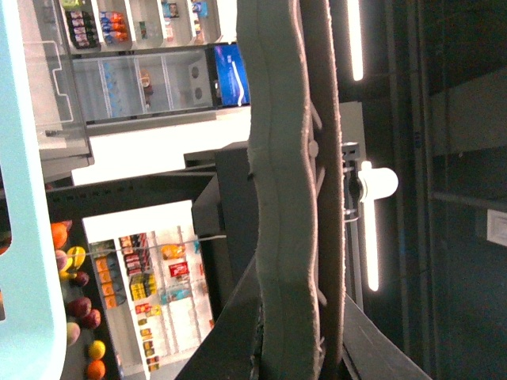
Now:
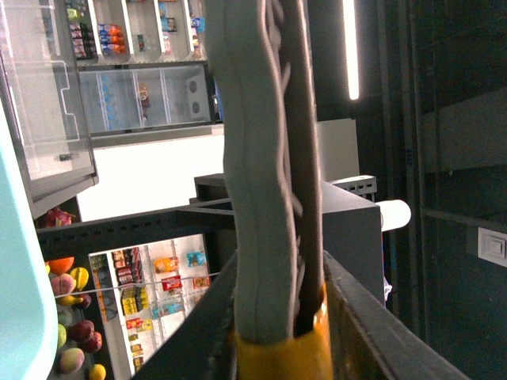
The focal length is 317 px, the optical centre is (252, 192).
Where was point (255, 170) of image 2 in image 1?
moved
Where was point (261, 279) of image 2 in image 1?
moved
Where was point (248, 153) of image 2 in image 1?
moved
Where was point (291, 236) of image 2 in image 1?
moved
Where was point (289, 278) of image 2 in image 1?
moved
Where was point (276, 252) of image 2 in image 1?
moved
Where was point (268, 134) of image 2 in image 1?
moved
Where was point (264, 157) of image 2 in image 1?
moved
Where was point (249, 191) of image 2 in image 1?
moved
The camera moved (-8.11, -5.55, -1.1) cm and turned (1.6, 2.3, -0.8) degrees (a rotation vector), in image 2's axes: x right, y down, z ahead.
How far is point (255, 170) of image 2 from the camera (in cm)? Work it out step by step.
Match in image 1: it moved, so can't triangulate
Estimated depth ≈ 6.4 cm
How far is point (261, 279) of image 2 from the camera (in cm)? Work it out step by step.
Match in image 1: it moved, so can't triangulate
Estimated depth ≈ 6.7 cm
